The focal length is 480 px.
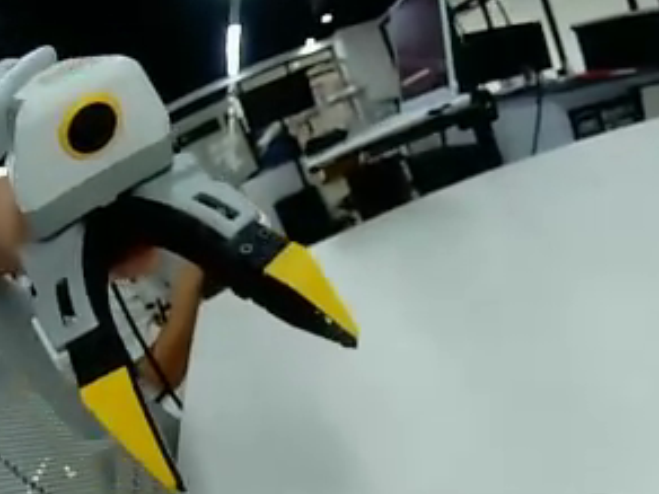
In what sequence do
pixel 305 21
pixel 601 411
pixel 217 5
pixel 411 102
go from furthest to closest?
1. pixel 305 21
2. pixel 217 5
3. pixel 411 102
4. pixel 601 411

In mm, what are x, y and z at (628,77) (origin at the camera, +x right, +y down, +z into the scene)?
(1200, -795, 1663)

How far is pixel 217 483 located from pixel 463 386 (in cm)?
14.5

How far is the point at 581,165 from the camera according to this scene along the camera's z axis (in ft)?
1.79

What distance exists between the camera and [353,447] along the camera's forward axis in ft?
0.71

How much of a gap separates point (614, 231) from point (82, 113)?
1.187 ft

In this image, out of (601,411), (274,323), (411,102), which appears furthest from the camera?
(411,102)

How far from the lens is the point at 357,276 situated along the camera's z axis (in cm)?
45.0

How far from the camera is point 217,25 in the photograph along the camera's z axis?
12.307 feet

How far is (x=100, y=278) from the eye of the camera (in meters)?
0.19

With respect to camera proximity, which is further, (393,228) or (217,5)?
(217,5)

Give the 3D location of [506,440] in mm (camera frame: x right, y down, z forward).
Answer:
(73, 81, 178)

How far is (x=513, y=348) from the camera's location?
23.9cm

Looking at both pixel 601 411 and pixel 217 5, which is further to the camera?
pixel 217 5

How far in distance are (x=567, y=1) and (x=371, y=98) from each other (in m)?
1.93

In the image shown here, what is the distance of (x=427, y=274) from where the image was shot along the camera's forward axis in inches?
15.21

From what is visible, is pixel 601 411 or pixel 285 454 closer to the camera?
pixel 601 411

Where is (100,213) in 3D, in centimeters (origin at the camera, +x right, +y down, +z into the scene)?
(-10.7, -2.0, 20.5)

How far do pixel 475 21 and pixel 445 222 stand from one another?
158.41 inches

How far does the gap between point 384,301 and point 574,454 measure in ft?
0.74

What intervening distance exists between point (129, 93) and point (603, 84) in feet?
6.60

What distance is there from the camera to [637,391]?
0.550 ft

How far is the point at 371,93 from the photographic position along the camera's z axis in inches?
169.17
